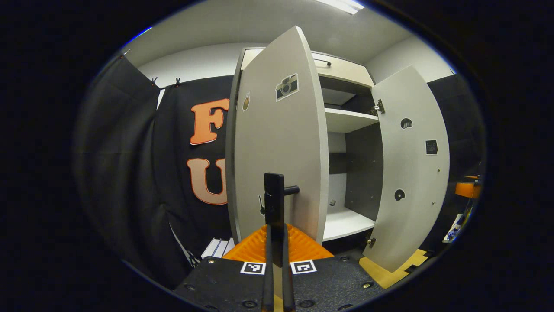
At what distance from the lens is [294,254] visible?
7.0 cm

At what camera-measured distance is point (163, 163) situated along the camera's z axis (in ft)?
1.85

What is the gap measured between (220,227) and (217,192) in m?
0.22

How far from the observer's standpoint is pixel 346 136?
50.3 centimetres

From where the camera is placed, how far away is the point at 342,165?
506mm

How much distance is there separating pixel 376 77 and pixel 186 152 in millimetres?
894

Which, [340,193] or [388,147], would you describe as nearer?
[388,147]

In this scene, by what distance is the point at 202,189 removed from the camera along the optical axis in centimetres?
58.5

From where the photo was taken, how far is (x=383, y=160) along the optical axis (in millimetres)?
311

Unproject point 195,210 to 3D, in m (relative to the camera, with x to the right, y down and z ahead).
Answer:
(-0.410, 0.304, 0.579)

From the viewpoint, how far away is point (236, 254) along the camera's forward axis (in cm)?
6.7

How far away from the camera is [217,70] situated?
636 millimetres

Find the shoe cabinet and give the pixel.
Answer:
(346, 125)

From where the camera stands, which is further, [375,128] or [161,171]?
[161,171]

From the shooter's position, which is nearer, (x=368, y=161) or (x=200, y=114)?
(x=368, y=161)

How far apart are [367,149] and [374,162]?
6.1cm

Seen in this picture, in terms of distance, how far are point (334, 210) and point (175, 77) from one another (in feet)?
4.21

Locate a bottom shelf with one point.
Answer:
[344,223]

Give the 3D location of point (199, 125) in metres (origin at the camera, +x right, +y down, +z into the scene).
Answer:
(-0.372, -0.181, 0.588)
